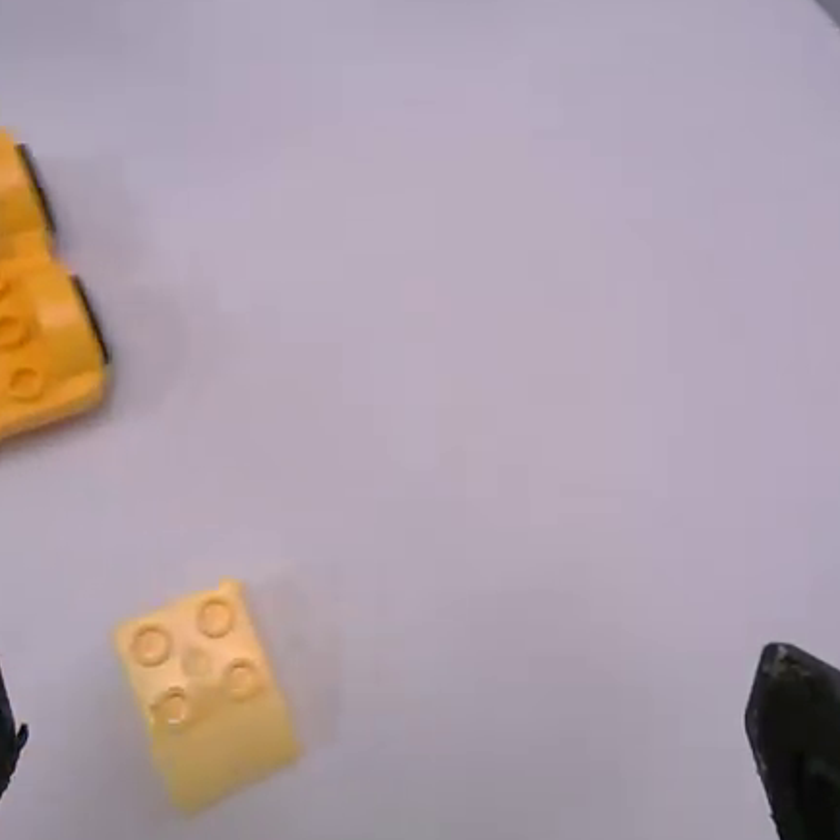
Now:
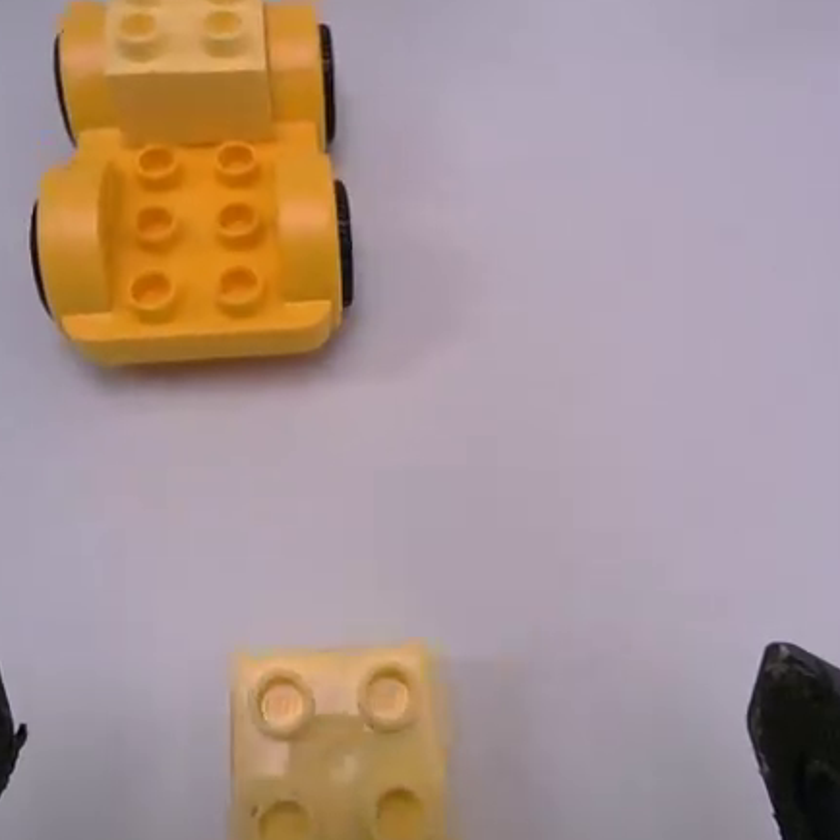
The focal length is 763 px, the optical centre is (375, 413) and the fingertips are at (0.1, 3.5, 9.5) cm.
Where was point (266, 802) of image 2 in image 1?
[157, 698]
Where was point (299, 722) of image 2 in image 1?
[164, 650]
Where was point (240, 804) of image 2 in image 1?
[142, 706]
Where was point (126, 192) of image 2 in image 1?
out of view
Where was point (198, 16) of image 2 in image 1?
out of view
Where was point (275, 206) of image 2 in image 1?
[33, 313]
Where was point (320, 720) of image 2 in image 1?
[177, 644]
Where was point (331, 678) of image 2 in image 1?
[177, 618]
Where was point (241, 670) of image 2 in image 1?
[118, 635]
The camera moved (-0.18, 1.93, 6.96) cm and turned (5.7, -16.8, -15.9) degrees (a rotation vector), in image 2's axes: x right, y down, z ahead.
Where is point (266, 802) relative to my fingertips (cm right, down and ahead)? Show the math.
In image 1: (157, 698)
Lens distortion: small
Corrected for the turn = (157, 698) rotated by (-5.7, 16.8, 15.9) degrees = (302, 729)
Shift in y = 729 - 802 = -73 px
Pixels from centre = 729 - 413 = 316 px
Depth = (focal length × move down - pixels from centre × move ahead) / shift = (763 × 1.93 - 316 × 6.96) / (-73) = (1472.59 - 2199.36) / (-73) = -726.77 / (-73) = 10.0 cm
Right of the camera = (x - centre x) × depth / focal length = (266 - 375) × 10.0 / 763 = -1.4 cm
Down from the camera = (y - centre y) × depth / focal length = (802 - 413) × 10.0 / 763 = 5.1 cm
From the fingertips = (right, down, depth) - fingertips = (-1.4, 5.1, 10.0) - (0.1, 3.5, 9.5) = (-1.5, 1.6, 0.5) cm
Between the fingers? maybe
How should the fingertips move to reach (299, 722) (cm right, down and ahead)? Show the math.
In image 1: (164, 650)
Lens distortion: small
Corrected for the turn = (164, 650) rotated by (-5.7, 16.8, 15.9) degrees = (322, 686)
Shift in y = 686 - 722 = -36 px
Pixels from centre = 686 - 413 = 273 px
Depth = (focal length × move down - pixels from centre × move ahead) / shift = (763 × 1.93 - 273 × 6.96) / (-36) = (1472.59 - 1900.08) / (-36) = -427.49 / (-36) = 11.9 cm
Right of the camera = (x - centre x) × depth / focal length = (299 - 375) × 11.9 / 763 = -1.2 cm
Down from the camera = (y - centre y) × depth / focal length = (722 - 413) × 11.9 / 763 = 4.8 cm
From the fingertips = (right, down, depth) - fingertips = (-1.2, 4.8, 11.9) - (0.1, 3.5, 9.5) = (-1.3, 1.3, 2.4) cm
Between the fingers? no
